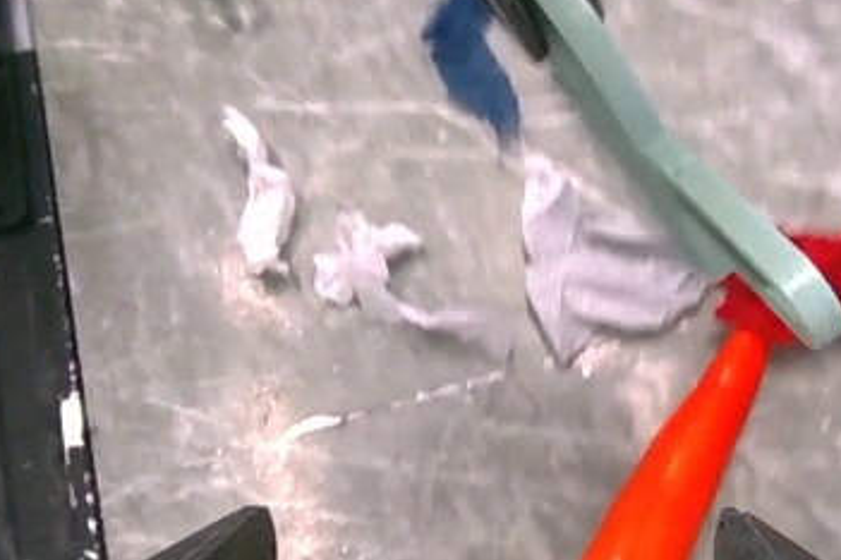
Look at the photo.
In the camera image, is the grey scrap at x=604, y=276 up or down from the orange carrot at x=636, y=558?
Up.
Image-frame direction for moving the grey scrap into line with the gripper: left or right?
Left.
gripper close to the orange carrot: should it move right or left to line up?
Right.
